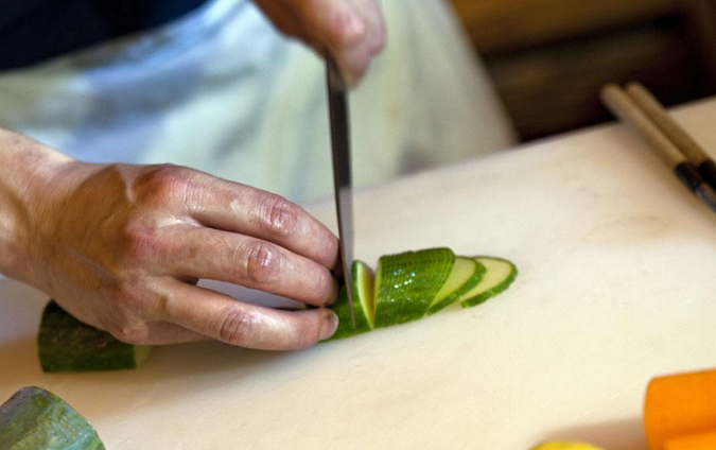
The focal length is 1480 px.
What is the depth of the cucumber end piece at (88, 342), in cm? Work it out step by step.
Edges: (42, 311), (146, 359)
Physical size: about 5.0 cm
Size in pixels = sqrt((146 - 42)^2 + (359 - 311)^2) = 115 px
Depth = focal length * physical size / size in pixels = 1480 * 5.0 / 115 = 64.3 cm
